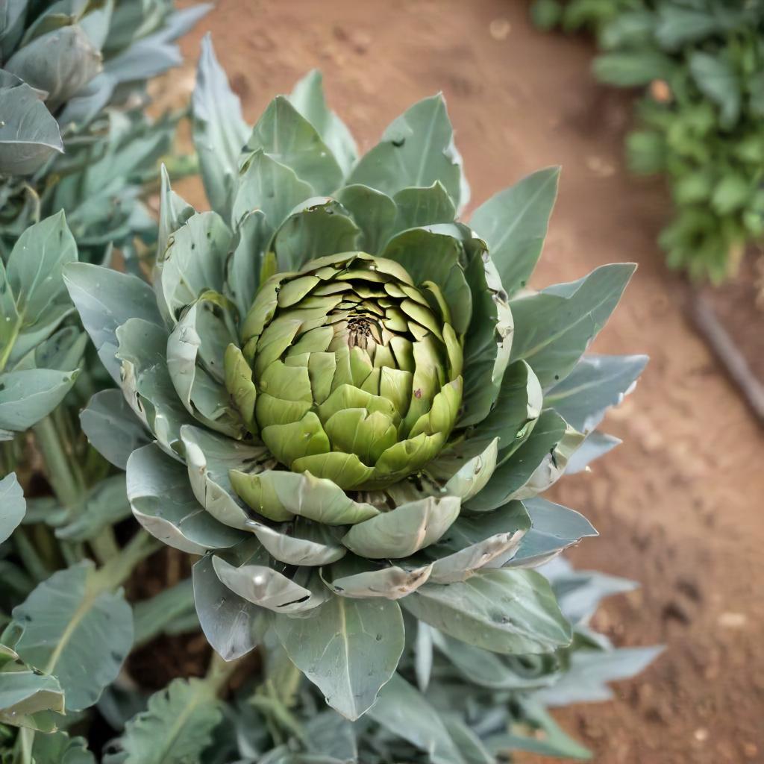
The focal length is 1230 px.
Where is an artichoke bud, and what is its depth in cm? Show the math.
Location: (348, 371)
Edge pixels: (258, 293), (439, 449)
Apparent size = √((439 − 258)² + (449 − 293)²) = 239 px
True size ≈ 9.6 cm
Distance from the camera = focal length × true size ÷ apparent size = 1230 × 9.6 ÷ 239 = 49.4 cm
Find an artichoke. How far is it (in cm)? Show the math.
Location: (353, 390)
Edge pixels: (206, 46), (453, 638)
Apparent size = √((453 − 206)² + (638 − 46)²) = 641 px
True size ≈ 25.8 cm
Distance from the camera = focal length × true size ÷ apparent size = 1230 × 25.8 ÷ 641 = 49.5 cm
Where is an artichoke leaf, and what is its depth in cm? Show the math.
Location: (485, 337)
Edge pixels: (482, 244), (482, 421)
Apparent size = 421 − 244 = 177 px
True size ≈ 7.3 cm
Distance from the camera = focal length × true size ÷ apparent size = 1230 × 7.3 ÷ 177 = 50.7 cm
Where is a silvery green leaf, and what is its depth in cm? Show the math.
Location: (218, 130)
Edge pixels: (209, 36), (225, 219)
Apparent size = √((225 − 209)² + (219 − 36)²) = 184 px
True size ≈ 8.3 cm
Distance from the camera = focal length × true size ÷ apparent size = 1230 × 8.3 ÷ 184 = 55.5 cm
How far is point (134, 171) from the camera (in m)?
0.652
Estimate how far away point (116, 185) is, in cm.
62.7
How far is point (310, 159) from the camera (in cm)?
53.2
